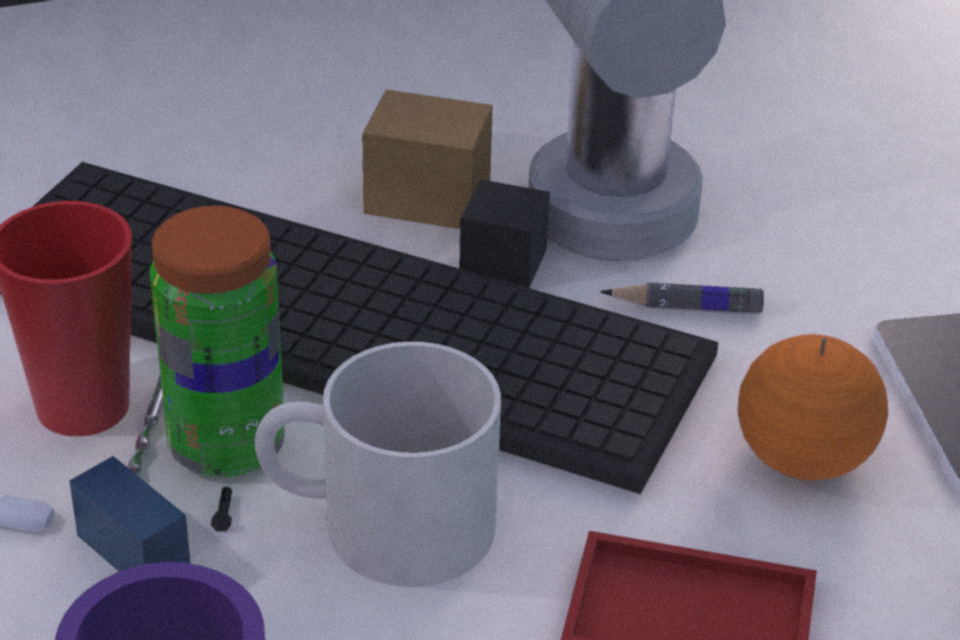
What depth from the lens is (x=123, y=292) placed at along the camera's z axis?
3.322 feet

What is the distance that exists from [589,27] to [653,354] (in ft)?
0.624

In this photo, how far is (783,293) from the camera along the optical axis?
3.852 feet

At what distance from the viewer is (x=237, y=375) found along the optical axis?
986mm

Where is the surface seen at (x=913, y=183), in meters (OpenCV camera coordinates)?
(0.287, -0.090, 1.273)

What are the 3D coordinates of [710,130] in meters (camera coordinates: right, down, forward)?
(0.158, -0.130, 1.318)

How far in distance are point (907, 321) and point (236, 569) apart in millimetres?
430

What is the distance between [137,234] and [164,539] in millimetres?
283

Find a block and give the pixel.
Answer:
[504, 232]

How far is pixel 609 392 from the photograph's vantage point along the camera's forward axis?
1.070 meters

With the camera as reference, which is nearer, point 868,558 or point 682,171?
point 868,558

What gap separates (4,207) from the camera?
4.022 feet

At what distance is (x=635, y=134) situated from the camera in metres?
1.163

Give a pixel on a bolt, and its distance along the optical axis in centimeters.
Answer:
(222, 515), 99.7 centimeters

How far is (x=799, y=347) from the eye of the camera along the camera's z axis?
3.338 ft

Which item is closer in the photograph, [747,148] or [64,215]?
[64,215]

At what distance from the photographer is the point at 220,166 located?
1.269 metres

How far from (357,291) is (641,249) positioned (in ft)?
0.596

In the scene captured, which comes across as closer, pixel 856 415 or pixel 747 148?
pixel 856 415
